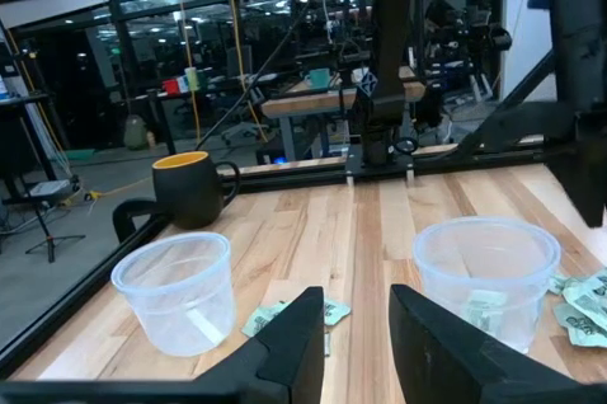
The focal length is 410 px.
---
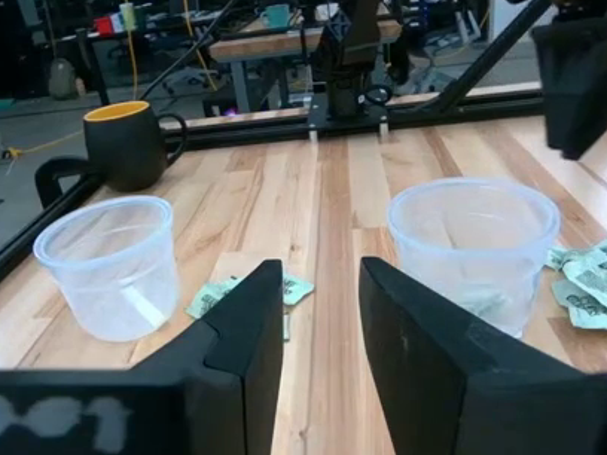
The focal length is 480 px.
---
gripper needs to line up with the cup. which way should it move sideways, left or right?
right
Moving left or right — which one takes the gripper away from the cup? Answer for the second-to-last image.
left
